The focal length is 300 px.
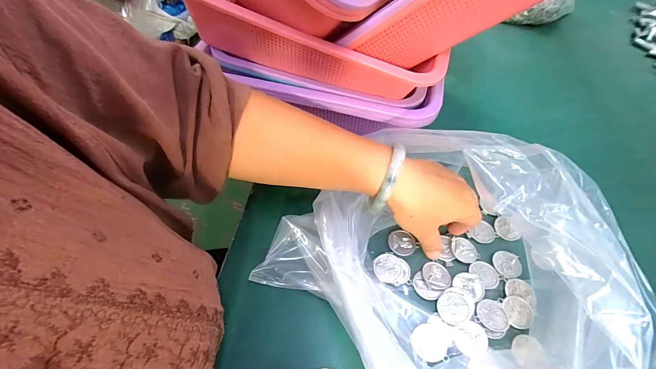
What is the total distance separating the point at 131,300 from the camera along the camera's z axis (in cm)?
15.6

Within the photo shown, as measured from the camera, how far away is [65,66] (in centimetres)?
15.9

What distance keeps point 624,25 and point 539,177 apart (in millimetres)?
748

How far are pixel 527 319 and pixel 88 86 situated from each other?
391 millimetres

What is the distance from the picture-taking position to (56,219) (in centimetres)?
13.8

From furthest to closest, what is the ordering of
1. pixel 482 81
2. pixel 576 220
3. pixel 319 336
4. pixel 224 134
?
pixel 482 81
pixel 319 336
pixel 224 134
pixel 576 220

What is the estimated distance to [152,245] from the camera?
7.08 inches

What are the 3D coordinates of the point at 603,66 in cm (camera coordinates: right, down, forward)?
(52.4, -22.4, 56.4)

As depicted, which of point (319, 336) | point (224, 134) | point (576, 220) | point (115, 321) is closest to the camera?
point (115, 321)

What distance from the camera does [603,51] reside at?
1.948 ft

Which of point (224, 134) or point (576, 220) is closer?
point (576, 220)

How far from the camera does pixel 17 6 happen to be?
13.7cm

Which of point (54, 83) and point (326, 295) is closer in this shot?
point (54, 83)

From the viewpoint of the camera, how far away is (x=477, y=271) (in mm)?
308

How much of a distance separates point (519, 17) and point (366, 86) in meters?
0.517

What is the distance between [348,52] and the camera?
27.6 cm

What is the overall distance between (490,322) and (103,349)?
29.2 cm

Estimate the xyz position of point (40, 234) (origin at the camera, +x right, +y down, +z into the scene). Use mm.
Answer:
(-125, 22, 129)

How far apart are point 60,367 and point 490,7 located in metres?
0.371

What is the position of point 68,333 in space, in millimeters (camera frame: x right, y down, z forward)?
(-117, 67, 134)

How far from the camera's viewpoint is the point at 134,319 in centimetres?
15.6

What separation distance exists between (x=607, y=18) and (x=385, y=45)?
28.60 inches
